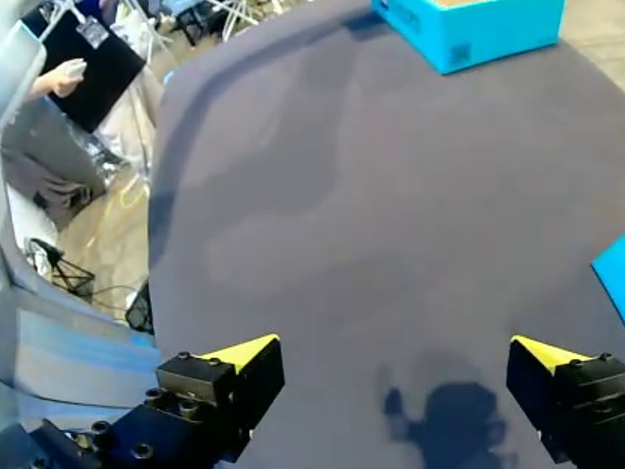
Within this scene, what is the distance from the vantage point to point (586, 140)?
13.34 inches

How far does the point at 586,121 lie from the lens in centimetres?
34.9

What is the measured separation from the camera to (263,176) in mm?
527

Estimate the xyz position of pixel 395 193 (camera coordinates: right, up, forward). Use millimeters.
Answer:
(115, 58, 425)

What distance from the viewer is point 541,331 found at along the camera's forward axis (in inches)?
11.13

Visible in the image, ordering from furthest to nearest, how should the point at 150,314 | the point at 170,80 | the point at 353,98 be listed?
the point at 150,314 > the point at 170,80 > the point at 353,98

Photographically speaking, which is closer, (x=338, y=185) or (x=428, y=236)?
(x=428, y=236)

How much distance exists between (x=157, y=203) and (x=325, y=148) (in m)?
0.379

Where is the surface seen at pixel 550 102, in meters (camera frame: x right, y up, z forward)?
(0.387, 0.229, 0.387)

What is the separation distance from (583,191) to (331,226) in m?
0.369

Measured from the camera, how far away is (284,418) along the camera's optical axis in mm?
359

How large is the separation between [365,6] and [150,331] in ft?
4.188

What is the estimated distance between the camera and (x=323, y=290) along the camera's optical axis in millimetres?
407

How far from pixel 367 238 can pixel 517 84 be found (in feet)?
1.266

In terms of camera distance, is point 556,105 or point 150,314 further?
point 150,314

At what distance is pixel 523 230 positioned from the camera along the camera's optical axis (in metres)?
0.336

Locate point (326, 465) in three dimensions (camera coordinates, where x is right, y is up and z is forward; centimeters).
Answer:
(-0.3, -28.2, 31.7)

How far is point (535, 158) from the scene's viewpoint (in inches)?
14.33

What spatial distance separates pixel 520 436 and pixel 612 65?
2.270m

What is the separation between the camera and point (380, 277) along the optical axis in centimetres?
38.6

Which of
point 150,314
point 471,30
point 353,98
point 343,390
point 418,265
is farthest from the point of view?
point 150,314

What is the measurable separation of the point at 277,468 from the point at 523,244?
43.8 cm

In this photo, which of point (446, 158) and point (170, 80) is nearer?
point (446, 158)
